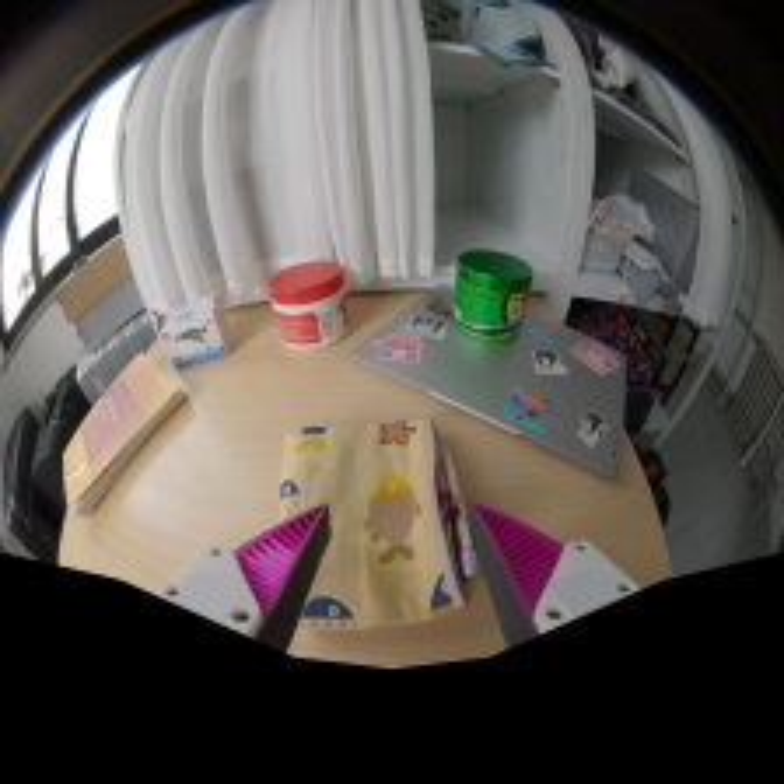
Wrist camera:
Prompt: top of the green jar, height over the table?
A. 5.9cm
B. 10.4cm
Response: B

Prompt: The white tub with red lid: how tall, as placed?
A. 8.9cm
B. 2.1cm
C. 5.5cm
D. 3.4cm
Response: A

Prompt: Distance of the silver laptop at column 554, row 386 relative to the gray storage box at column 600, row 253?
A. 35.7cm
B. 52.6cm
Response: A

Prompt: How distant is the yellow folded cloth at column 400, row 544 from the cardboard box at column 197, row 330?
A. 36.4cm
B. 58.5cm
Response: A

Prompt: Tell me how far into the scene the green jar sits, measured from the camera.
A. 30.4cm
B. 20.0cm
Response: A

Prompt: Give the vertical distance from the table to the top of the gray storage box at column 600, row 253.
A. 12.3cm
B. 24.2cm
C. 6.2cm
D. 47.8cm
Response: A

